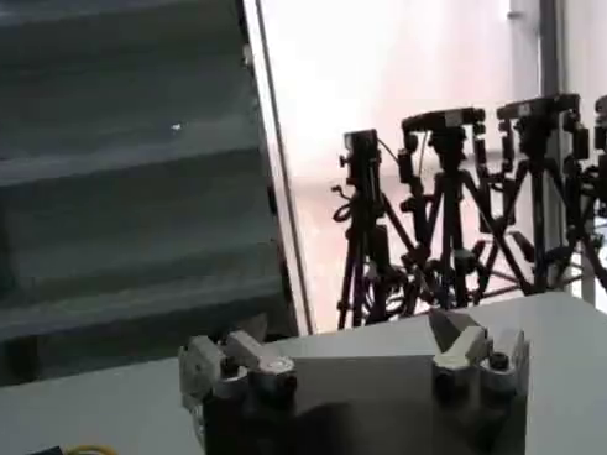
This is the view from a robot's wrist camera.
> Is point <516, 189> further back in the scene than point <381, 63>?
nope
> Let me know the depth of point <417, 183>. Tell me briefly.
Maybe 1.13 m.
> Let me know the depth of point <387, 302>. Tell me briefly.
I'd say 1.15 m.
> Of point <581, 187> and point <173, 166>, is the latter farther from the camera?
yep
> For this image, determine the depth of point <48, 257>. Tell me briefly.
1.41 m.
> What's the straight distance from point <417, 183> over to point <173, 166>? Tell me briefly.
About 0.77 m.
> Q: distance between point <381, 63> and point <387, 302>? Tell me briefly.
It's about 0.91 m.
